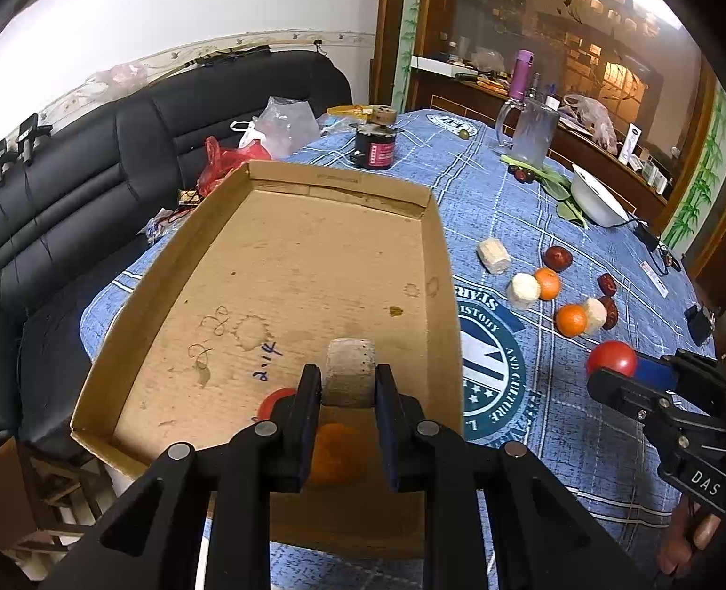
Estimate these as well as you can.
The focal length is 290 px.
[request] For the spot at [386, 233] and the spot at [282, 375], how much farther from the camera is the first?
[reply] 11.1 cm
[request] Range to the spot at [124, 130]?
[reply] 58.3 cm
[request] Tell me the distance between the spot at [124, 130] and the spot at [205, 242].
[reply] 87.4 cm
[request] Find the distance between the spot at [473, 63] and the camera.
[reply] 96.3 cm
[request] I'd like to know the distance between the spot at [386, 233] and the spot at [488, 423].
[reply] 19.2 cm
